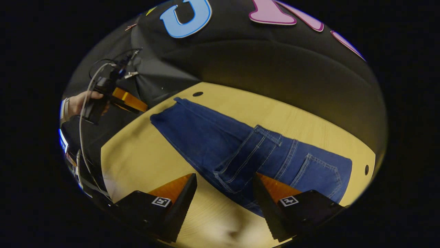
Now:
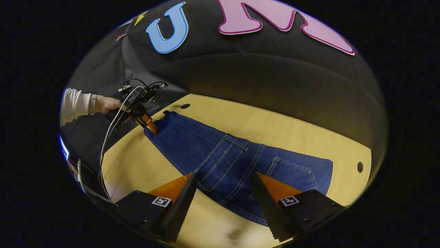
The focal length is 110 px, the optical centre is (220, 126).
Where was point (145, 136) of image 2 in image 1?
[151, 125]
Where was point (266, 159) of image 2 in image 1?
[300, 156]
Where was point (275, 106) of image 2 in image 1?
[298, 101]
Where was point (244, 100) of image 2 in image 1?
[265, 91]
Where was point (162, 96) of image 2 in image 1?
[172, 83]
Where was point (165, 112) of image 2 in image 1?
[176, 99]
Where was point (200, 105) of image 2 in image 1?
[215, 94]
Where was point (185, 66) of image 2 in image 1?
[201, 52]
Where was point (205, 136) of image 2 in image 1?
[225, 128]
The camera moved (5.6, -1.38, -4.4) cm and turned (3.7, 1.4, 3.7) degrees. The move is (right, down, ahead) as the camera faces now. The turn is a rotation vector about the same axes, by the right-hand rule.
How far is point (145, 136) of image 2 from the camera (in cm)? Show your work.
Same point in image 1: (151, 125)
Lens distortion: too large to triangulate
Depth by eye ~ 41.2 cm
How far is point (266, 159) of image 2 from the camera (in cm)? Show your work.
Same point in image 1: (300, 156)
Lens distortion: too large to triangulate
Depth by eye ~ 20.9 cm
